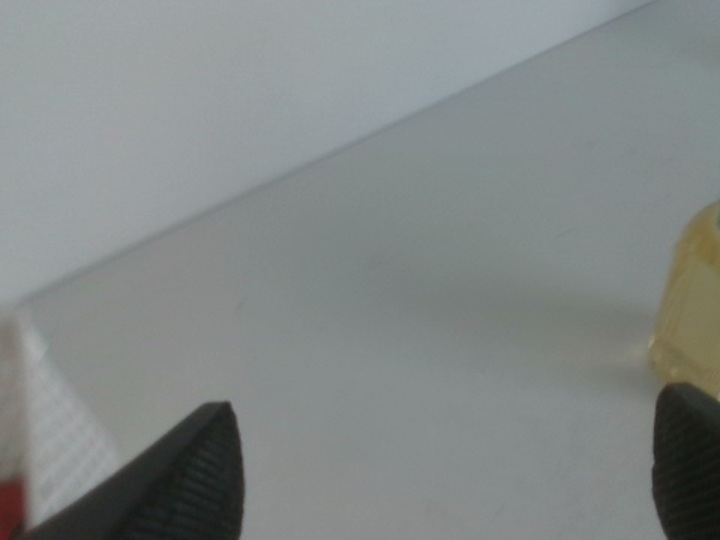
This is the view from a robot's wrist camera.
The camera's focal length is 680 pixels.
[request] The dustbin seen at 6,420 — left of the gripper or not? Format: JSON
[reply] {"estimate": true}
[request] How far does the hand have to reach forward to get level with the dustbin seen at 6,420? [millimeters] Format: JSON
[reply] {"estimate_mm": 282}
